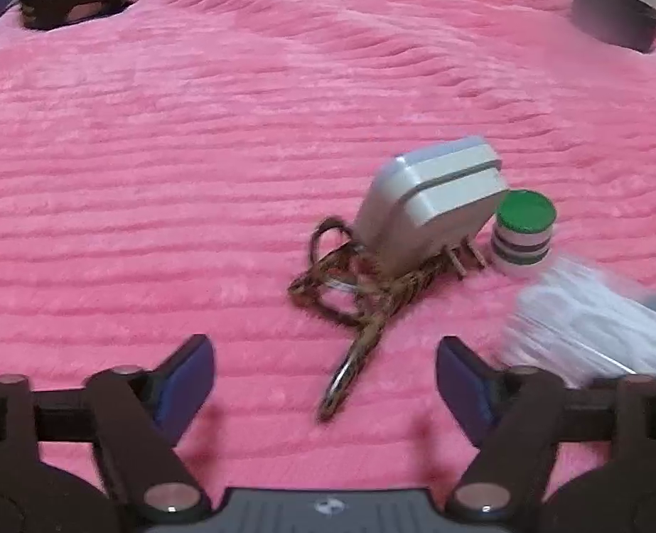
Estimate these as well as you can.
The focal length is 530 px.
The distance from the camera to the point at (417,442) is 18 cm.
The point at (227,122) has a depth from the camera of 33 cm.
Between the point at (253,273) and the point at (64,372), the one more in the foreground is the point at (64,372).
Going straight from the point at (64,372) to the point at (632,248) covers 29 cm.
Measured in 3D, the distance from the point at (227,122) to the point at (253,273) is 13 cm.
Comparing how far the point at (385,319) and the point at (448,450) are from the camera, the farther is the point at (385,319).
